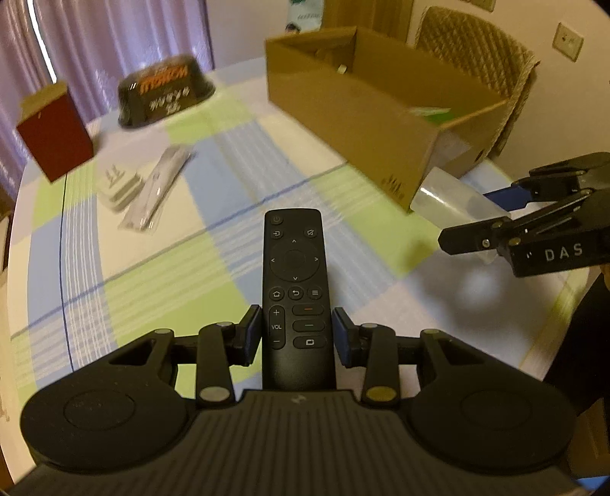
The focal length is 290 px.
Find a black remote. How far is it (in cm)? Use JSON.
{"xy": [297, 331], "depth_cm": 14.3}
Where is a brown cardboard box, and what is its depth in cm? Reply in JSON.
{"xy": [363, 111], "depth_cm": 29.8}
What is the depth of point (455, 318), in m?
0.256
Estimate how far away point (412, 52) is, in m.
0.377
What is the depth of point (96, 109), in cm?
105.4
